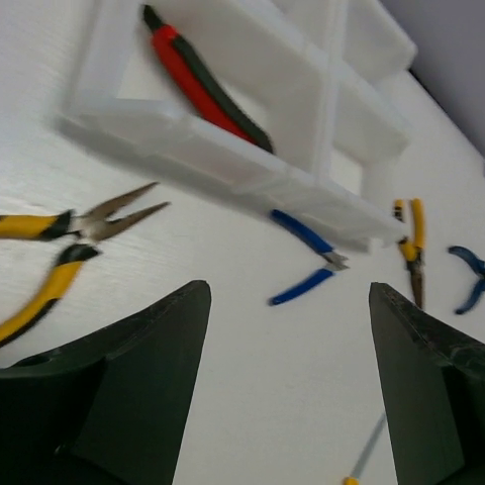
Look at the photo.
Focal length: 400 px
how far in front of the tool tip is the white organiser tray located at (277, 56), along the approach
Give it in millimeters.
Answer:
258
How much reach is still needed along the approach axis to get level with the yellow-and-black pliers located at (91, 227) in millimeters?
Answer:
100
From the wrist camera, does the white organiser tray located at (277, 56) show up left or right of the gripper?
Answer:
left
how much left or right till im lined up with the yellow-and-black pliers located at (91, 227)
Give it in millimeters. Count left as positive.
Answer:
+141
